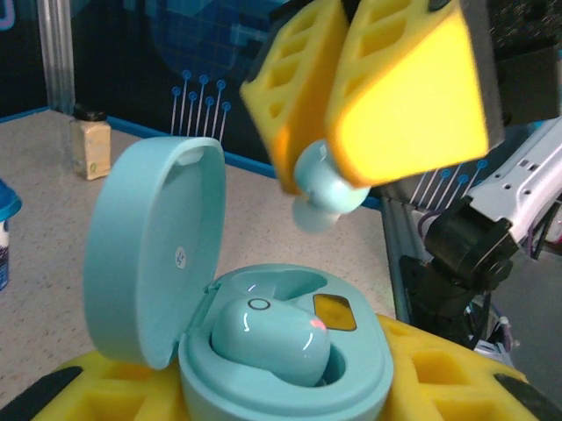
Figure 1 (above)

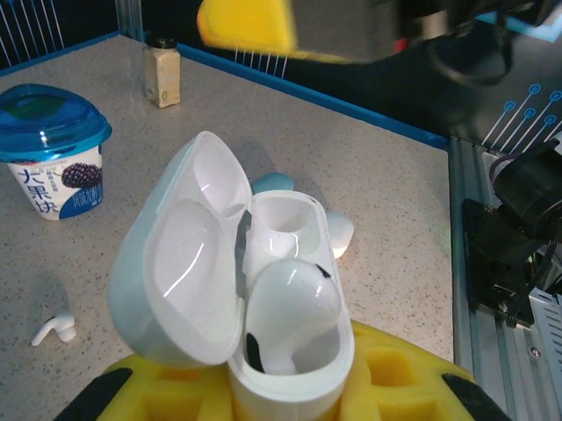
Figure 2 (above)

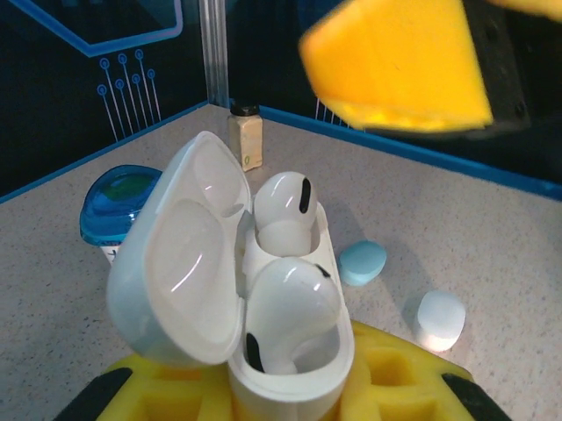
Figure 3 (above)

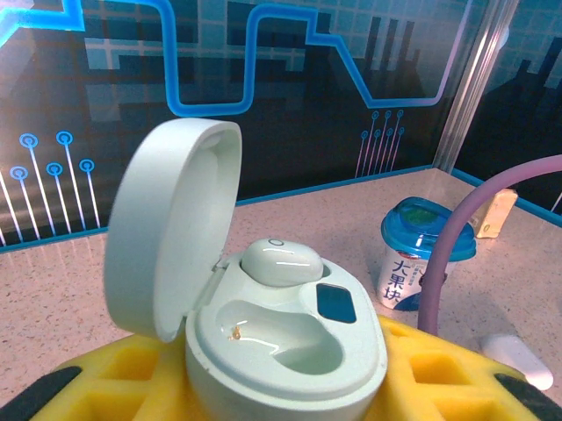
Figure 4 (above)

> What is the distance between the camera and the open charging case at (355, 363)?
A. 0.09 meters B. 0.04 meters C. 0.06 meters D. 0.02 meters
C. 0.06 meters
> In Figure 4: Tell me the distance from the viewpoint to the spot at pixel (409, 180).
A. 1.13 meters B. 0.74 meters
B. 0.74 meters
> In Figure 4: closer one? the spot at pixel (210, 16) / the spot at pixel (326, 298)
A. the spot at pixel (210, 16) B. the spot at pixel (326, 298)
B. the spot at pixel (326, 298)
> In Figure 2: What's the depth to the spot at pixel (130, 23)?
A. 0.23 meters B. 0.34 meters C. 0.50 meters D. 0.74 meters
D. 0.74 meters
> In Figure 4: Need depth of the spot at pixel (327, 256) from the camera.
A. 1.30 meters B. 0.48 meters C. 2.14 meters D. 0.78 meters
B. 0.48 meters
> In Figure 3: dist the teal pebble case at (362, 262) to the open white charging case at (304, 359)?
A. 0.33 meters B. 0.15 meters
A. 0.33 meters
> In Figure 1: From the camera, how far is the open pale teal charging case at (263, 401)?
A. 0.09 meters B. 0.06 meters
B. 0.06 meters
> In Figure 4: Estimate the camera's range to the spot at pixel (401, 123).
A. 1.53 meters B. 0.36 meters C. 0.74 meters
C. 0.74 meters
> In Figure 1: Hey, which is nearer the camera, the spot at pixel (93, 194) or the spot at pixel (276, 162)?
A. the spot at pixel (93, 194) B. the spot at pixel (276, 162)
B. the spot at pixel (276, 162)
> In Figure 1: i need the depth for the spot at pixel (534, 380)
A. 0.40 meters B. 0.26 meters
A. 0.40 meters
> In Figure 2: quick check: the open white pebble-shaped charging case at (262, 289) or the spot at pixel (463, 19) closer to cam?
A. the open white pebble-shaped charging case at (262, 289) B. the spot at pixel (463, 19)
A. the open white pebble-shaped charging case at (262, 289)
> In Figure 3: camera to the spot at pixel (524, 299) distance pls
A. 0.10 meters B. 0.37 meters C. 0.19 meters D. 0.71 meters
B. 0.37 meters
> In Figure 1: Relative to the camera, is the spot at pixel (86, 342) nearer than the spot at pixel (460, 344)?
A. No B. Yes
B. Yes
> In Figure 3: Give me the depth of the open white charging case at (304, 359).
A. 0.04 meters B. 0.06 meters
B. 0.06 meters
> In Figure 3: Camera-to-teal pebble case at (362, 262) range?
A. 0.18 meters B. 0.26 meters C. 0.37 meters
C. 0.37 meters
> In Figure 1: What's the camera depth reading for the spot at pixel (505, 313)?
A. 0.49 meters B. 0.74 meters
A. 0.49 meters
